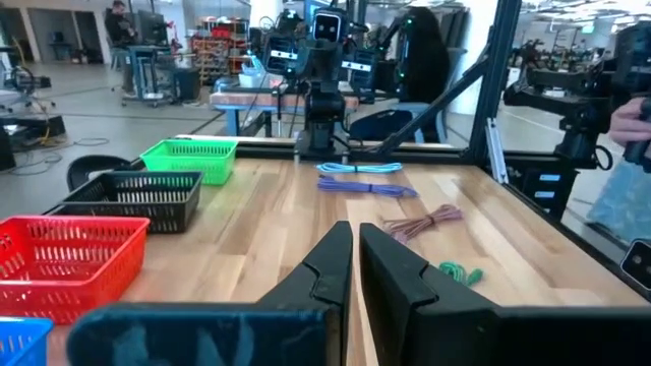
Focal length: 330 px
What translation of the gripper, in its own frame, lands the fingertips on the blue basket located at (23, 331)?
Left by 22.3 cm, then down by 11.9 cm, then forward by 8.3 cm
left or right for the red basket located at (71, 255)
Left
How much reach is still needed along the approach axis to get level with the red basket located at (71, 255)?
About 22.3 cm
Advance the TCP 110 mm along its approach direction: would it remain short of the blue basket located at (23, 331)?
No
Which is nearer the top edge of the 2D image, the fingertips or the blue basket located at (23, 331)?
The fingertips
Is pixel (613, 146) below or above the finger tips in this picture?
Above
